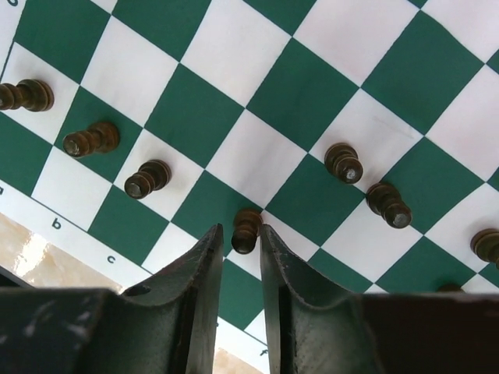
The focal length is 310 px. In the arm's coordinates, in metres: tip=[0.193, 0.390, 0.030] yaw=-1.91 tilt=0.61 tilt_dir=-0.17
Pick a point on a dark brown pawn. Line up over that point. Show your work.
Dark brown pawn: pixel (33, 95)
Where the gripper would land: (241, 230)
Error right in the image: about -0.101 m
Error up in the image: about 0.063 m
Image right, in the arm's axes = (cos(yaw), sin(yaw)) = (cos(-1.91), sin(-1.91)) = (-0.333, -0.943)
Image up, in the arm's axes = (-sin(yaw), cos(yaw)) = (0.943, -0.333)
Move = error right * image right + error up * image up = -0.101 * (-0.333, -0.943) + 0.063 * (0.943, -0.333) = (0.093, 0.074) m
Goal = tip + move = (0.193, 0.390) + (0.093, 0.074) = (0.286, 0.464) m
Length of the move = sqrt(0.093^2 + 0.074^2) = 0.119 m
Already lined up (within 0.02 m)? 0.119 >= 0.02, so no
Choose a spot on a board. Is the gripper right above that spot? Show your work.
Board: pixel (235, 91)
Where the gripper would land: (241, 230)
Error right in the image: about -0.005 m
Error up in the image: about 0.065 m
Image right, in the arm's axes = (cos(yaw), sin(yaw)) = (cos(-1.91), sin(-1.91)) = (-0.333, -0.943)
Image up, in the arm's axes = (-sin(yaw), cos(yaw)) = (0.943, -0.333)
Move = error right * image right + error up * image up = -0.005 * (-0.333, -0.943) + 0.065 * (0.943, -0.333) = (0.063, -0.017) m
Goal = tip + move = (0.193, 0.390) + (0.063, -0.017) = (0.256, 0.373) m
Length of the move = sqrt(0.063^2 + (-0.017)^2) = 0.065 m
Lined up (within 0.02 m)? 0.065 >= 0.02, so no
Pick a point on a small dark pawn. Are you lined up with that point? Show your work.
Small dark pawn: pixel (383, 198)
Where the gripper would land: (241, 230)
Error right in the image: about 0.065 m
Error up in the image: about 0.019 m
Image right, in the arm's axes = (cos(yaw), sin(yaw)) = (cos(-1.91), sin(-1.91)) = (-0.333, -0.943)
Image up, in the arm's axes = (-sin(yaw), cos(yaw)) = (0.943, -0.333)
Move = error right * image right + error up * image up = 0.065 * (-0.333, -0.943) + 0.019 * (0.943, -0.333) = (-0.004, -0.068) m
Goal = tip + move = (0.193, 0.390) + (-0.004, -0.068) = (0.189, 0.322) m
Length of the move = sqrt((-0.004)^2 + (-0.068)^2) = 0.068 m
Lined up (within 0.02 m)? 0.068 >= 0.02, so no
